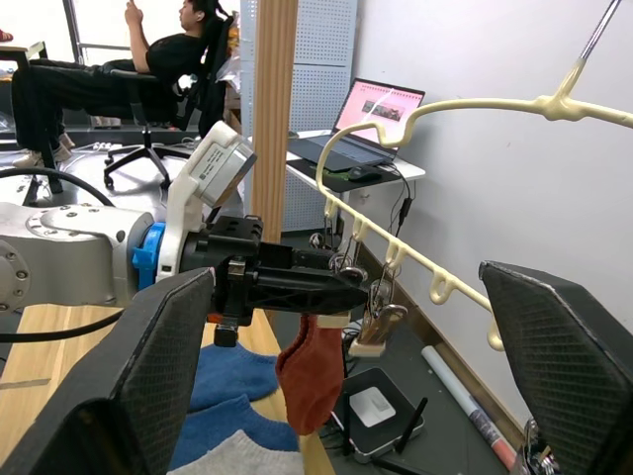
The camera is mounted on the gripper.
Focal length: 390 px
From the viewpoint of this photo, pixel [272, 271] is 221 mm away.
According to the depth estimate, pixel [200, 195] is 210 mm from the camera.
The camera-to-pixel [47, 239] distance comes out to 202 mm.
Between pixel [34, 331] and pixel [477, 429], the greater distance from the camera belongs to pixel [477, 429].
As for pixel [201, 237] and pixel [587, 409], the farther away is pixel [201, 237].
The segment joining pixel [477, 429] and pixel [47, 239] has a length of 1233 mm.
